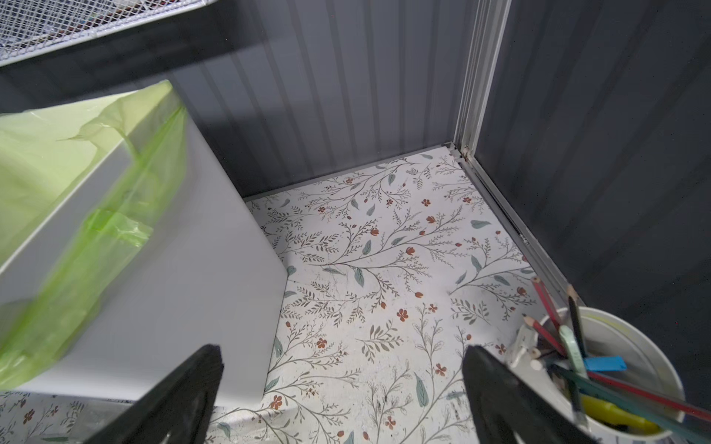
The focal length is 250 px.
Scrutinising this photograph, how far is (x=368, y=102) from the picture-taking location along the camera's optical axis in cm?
50.4

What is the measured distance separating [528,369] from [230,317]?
30.8 cm

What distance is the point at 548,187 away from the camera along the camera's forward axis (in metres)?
0.390

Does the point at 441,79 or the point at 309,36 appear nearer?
the point at 309,36

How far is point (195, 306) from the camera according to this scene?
0.231 m

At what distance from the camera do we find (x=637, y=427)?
194mm

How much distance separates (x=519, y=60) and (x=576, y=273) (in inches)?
12.60

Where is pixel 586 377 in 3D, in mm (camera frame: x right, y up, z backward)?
(230, -142, -235)

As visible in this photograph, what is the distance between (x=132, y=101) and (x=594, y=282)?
1.848 feet

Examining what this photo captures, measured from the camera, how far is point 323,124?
524 mm

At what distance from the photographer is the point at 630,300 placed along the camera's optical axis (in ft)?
0.999

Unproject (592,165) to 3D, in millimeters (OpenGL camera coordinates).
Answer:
(313, 59, -312)

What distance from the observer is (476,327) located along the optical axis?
1.134ft

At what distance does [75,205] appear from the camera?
0.479 ft

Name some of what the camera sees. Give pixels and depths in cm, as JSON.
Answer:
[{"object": "bin", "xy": [173, 269], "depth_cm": 20.8}]

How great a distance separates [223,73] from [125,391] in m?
0.431

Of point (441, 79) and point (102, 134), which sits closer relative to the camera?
point (102, 134)

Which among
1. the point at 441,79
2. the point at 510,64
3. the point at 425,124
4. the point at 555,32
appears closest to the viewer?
the point at 555,32
